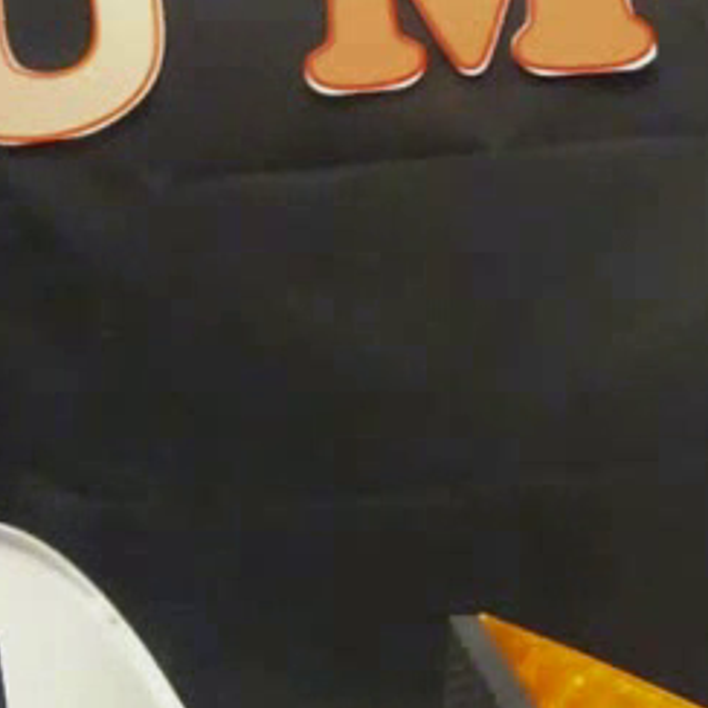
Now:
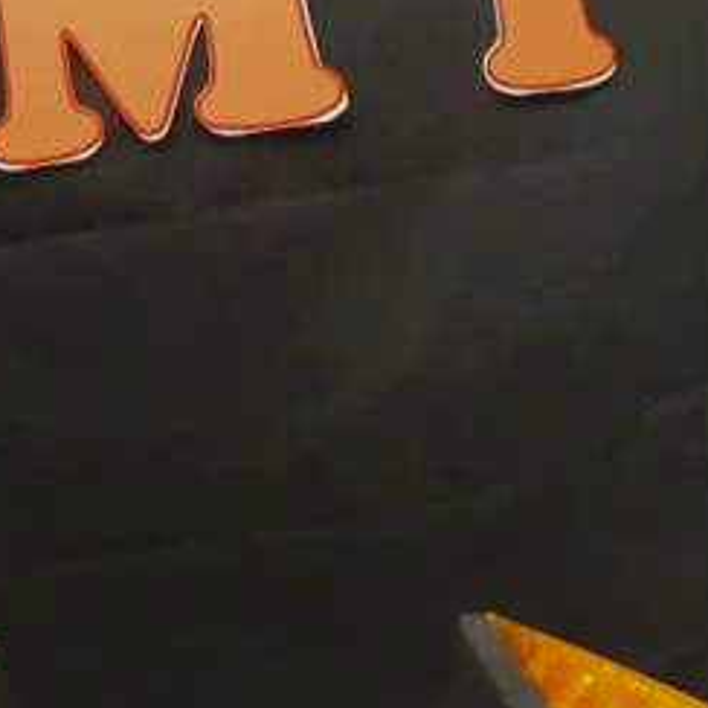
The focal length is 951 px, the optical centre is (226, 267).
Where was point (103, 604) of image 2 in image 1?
[365, 546]
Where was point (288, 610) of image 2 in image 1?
[548, 559]
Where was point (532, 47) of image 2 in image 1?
out of view
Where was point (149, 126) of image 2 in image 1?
[468, 60]
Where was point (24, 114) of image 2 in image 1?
[347, 39]
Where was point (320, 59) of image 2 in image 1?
[631, 8]
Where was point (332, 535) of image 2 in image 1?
[603, 483]
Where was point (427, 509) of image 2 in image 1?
[695, 462]
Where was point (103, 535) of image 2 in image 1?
[379, 473]
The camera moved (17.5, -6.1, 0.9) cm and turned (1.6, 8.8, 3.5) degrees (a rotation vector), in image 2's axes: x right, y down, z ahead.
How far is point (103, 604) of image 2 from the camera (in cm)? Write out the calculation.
Match in image 1: (365, 546)
Lens distortion: too large to triangulate
Estimated depth ≈ 109.3 cm
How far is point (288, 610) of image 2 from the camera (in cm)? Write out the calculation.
Match in image 1: (548, 559)
Lens distortion: too large to triangulate
Estimated depth ≈ 109.5 cm
